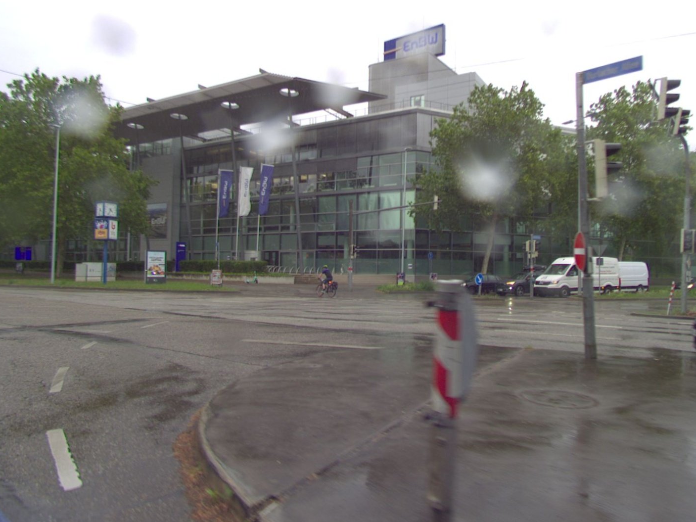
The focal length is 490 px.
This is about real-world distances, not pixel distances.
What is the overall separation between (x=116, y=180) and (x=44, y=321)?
3324 centimetres

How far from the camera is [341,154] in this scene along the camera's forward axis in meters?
52.6

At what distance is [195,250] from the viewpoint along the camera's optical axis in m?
65.2

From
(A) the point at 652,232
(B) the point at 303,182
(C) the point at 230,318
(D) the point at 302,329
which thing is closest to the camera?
(D) the point at 302,329

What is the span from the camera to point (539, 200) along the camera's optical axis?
3713cm

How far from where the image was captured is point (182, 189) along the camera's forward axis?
6698 centimetres

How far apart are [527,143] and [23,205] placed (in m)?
43.1

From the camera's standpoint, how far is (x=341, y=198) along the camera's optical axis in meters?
64.8

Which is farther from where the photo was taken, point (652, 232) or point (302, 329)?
point (652, 232)

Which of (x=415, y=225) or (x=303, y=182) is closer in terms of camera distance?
(x=415, y=225)

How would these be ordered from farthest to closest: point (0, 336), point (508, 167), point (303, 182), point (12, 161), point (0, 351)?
point (303, 182) → point (12, 161) → point (508, 167) → point (0, 336) → point (0, 351)

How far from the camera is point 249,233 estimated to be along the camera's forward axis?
197 feet

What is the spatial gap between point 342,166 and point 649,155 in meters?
28.7

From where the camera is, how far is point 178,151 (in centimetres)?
6639

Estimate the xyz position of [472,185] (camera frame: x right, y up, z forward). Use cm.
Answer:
(877, 514, 3444)

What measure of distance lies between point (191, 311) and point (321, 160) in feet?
134

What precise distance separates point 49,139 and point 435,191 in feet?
101

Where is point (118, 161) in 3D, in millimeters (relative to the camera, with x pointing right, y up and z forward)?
(-21945, 9324, 47778)

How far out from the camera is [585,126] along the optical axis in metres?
7.23

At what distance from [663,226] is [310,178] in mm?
38197

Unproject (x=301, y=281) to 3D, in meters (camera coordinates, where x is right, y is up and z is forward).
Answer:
(-4.14, -1.78, 44.10)

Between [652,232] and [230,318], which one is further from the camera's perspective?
[652,232]

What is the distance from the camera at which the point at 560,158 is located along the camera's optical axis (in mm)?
37472
